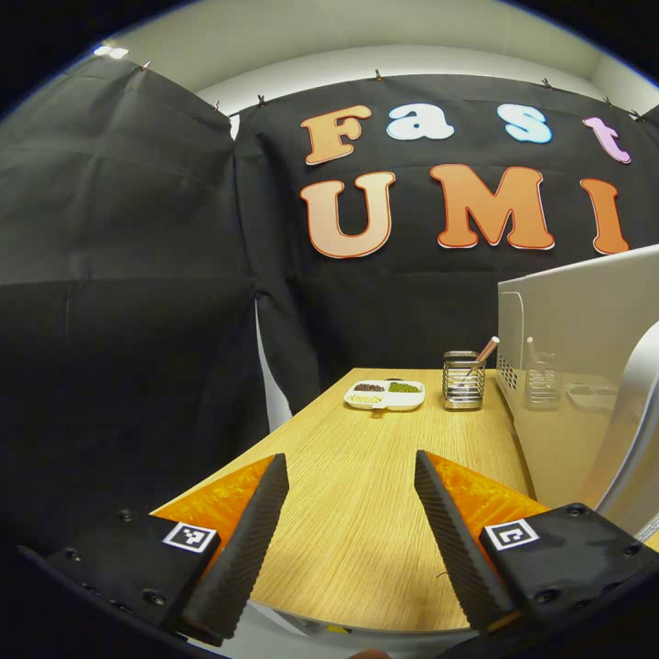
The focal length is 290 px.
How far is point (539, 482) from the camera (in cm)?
20.9
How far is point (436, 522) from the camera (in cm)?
9.0
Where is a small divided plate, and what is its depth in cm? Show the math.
Pixel: (400, 401)
Edges: (344, 395), (425, 395)
Apparent size = 425 − 344 = 81 px
Physical size ≈ 16.6 cm
Depth = focal length × physical size / apparent size = 290 × 16.6 / 81 = 59.4 cm
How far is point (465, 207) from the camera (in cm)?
75.0
